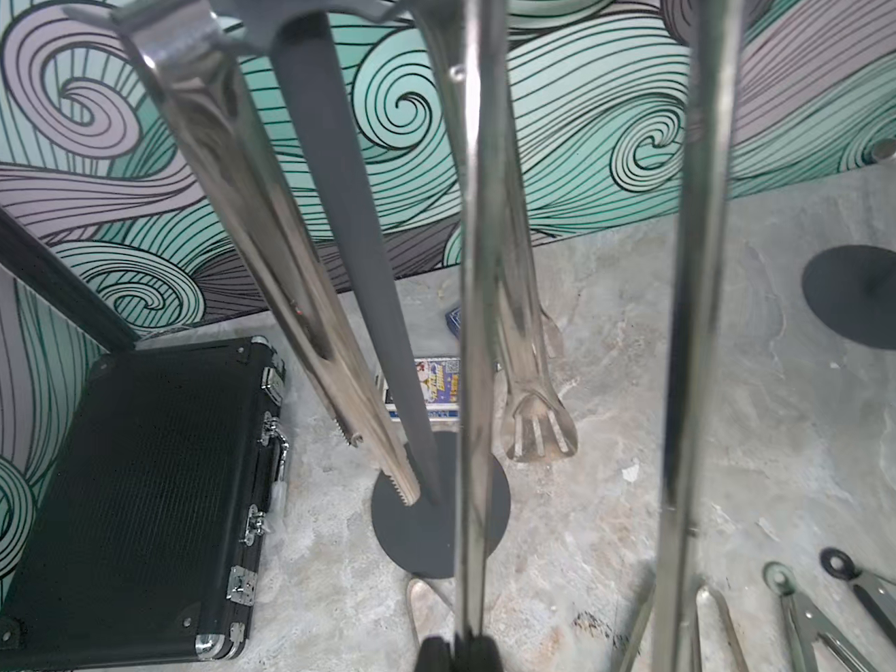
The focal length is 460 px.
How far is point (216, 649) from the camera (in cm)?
38.3
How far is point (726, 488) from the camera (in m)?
0.440
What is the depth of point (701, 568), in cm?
41.0
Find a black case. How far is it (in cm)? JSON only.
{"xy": [136, 573], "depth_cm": 41.3}
